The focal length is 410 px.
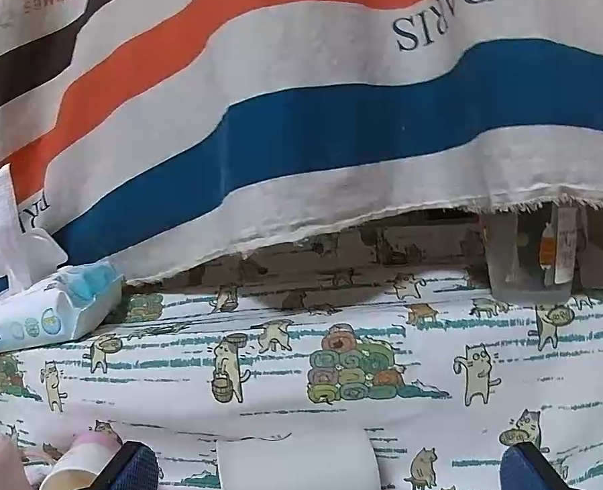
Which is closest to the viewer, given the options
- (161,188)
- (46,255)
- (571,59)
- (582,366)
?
(571,59)

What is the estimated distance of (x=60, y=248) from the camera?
0.419 m

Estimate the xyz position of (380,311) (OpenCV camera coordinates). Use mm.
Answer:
(63, 52, 320)

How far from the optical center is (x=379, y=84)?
322 millimetres

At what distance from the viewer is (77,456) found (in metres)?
0.267

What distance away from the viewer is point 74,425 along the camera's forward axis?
0.338m

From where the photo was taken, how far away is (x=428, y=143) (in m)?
0.328

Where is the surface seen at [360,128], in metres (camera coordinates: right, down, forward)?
(0.044, -0.091, 0.309)

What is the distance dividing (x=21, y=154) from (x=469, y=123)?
49.7 centimetres

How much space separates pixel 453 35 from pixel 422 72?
52 millimetres

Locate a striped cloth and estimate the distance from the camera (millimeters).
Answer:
(264, 74), 290 millimeters

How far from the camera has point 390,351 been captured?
302 mm

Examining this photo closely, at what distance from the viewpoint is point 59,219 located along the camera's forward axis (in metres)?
0.435

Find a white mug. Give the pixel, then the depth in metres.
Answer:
(301, 486), 0.239 metres

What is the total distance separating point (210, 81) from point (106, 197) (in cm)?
17.3

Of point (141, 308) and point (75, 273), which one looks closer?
point (75, 273)

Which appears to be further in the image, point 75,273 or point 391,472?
point 75,273

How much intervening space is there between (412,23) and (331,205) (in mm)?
189

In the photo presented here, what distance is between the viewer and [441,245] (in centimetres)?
45.2
